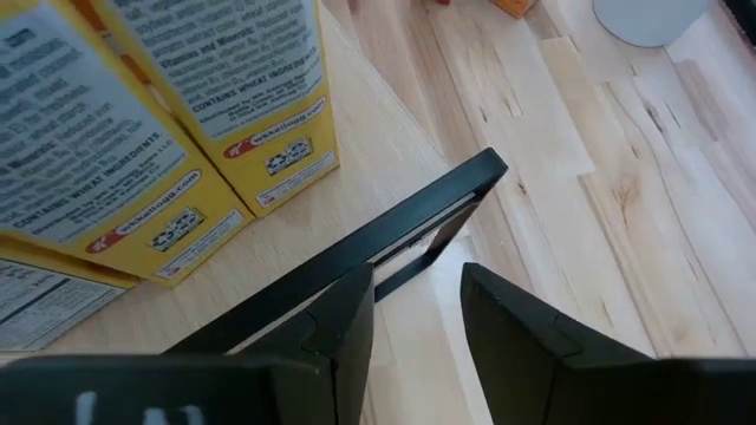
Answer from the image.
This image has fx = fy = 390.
**In this image, is the yellow box at <116, 196> less than 4.1 cm from the tips of the fingers?**
No

